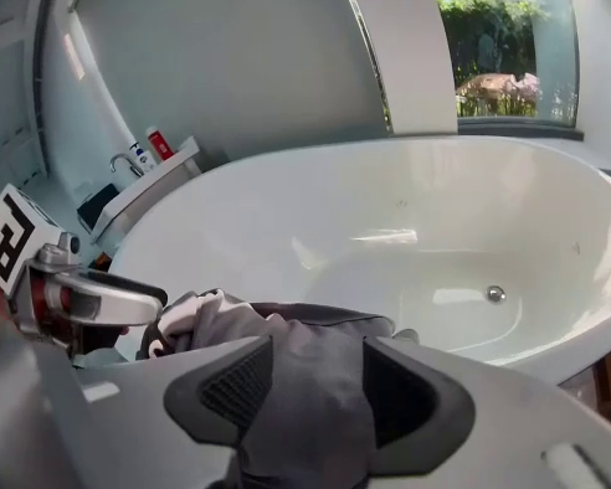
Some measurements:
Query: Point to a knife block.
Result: can't see any knife block
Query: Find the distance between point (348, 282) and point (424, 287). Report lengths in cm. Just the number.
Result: 28.2
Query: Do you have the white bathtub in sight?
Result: yes
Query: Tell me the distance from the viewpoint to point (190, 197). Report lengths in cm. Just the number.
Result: 60.2
